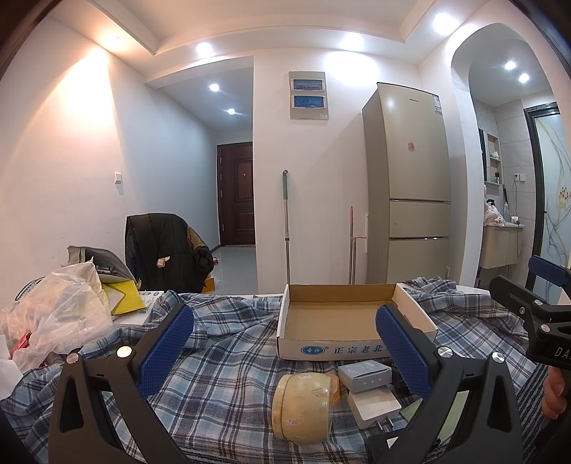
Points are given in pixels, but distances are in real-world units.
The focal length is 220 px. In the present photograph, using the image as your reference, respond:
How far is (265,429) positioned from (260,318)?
0.237 m

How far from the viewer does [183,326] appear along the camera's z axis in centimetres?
9.2

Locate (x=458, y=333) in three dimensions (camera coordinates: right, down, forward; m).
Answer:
(0.305, 0.164, 0.271)

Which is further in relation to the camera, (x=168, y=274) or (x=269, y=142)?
(x=269, y=142)

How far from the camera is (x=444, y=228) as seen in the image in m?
1.235

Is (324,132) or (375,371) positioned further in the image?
(324,132)

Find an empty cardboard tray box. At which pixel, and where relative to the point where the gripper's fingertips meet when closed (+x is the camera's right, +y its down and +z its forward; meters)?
[338,317], offset (0.099, 0.107, 0.250)

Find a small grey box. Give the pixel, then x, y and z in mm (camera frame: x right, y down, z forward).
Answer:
[363,373], at (81, 137, 187)

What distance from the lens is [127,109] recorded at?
142.0 centimetres

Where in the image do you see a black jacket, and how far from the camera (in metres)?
(163, 256), 1.320 metres

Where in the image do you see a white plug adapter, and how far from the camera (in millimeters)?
[372,408], 159 millimeters

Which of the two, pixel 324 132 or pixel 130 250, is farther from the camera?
pixel 324 132

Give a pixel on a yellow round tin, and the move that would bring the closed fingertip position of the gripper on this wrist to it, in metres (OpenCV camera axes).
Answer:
(301, 406), offset (0.013, 0.095, 0.006)

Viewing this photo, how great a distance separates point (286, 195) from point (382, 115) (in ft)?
3.111

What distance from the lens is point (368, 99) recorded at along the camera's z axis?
154.4 cm

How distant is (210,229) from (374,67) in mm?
3684

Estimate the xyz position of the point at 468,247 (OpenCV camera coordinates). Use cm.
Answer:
(147.2, 5.2, 131.3)

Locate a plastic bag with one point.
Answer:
(60, 317)

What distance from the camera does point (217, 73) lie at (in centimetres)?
182.4

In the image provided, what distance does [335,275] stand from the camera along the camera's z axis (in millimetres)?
1814

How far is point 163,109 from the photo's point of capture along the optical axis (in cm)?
209.0

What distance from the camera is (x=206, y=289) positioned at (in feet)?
7.226

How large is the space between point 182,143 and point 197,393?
3.317 meters
